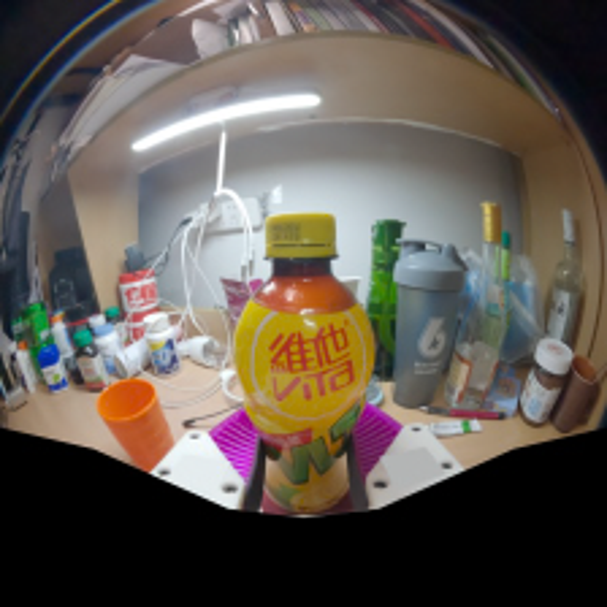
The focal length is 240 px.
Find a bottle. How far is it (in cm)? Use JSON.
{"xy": [302, 353], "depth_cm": 7.0}
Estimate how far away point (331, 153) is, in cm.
47.7
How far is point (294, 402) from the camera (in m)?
0.073
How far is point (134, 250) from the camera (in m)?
0.425
